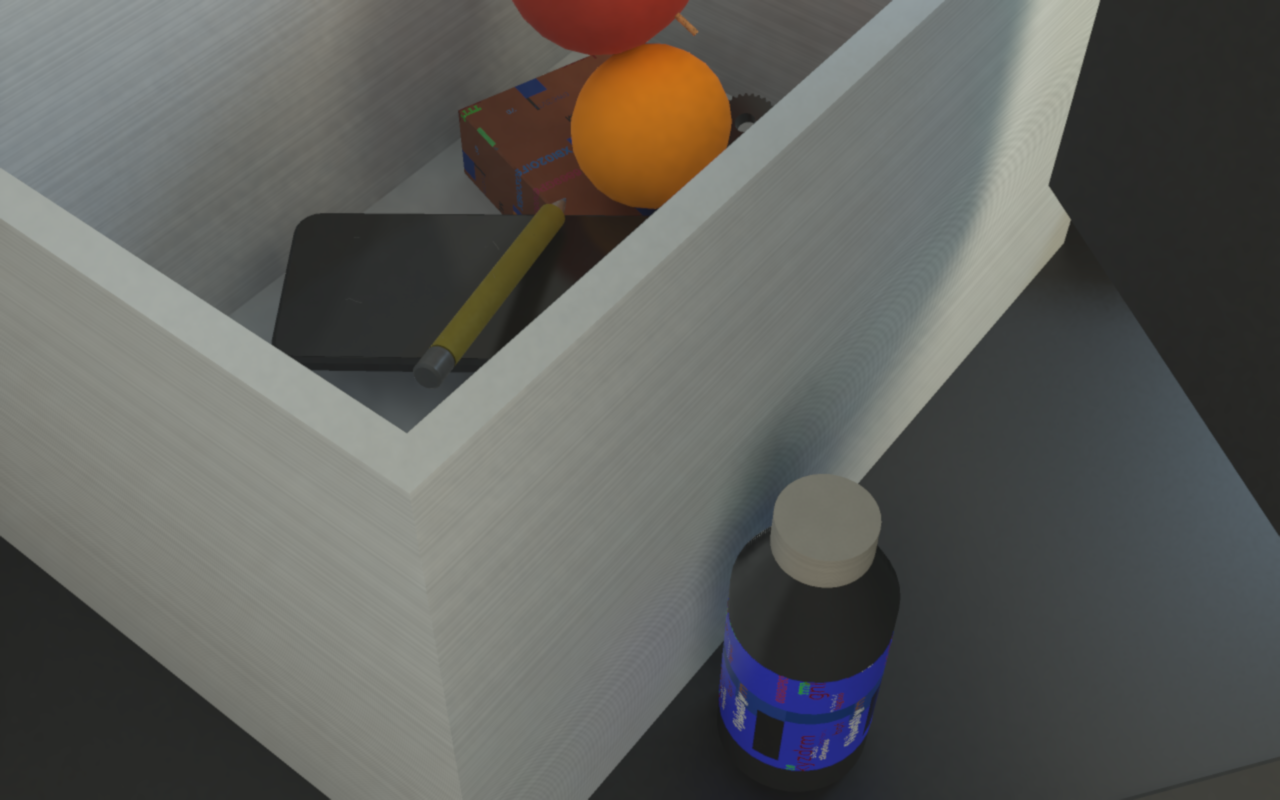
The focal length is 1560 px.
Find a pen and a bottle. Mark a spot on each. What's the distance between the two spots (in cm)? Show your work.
Pen: at (489, 296), depth ≈ 55.8 cm
Bottle: at (807, 637), depth ≈ 44.3 cm
Gap in the image plane ≈ 14.6 cm
Depth gap = 55.8 - 44.3 = 11.5 cm
Total distance = √(gap in the image plane² + depth gap²) = √(14.6² + 11.5²) = 18.6 cm
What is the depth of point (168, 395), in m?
0.365
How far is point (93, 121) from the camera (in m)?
0.530
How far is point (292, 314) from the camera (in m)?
0.593
